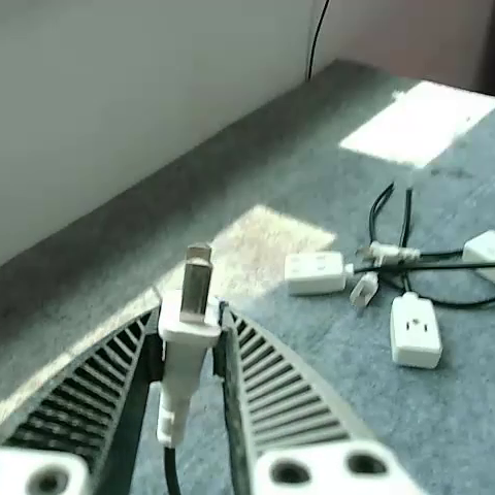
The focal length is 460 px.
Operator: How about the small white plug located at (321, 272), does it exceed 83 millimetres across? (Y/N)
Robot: N
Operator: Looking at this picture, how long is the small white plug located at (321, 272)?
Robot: 55 millimetres
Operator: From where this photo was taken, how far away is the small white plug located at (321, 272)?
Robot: 380 millimetres
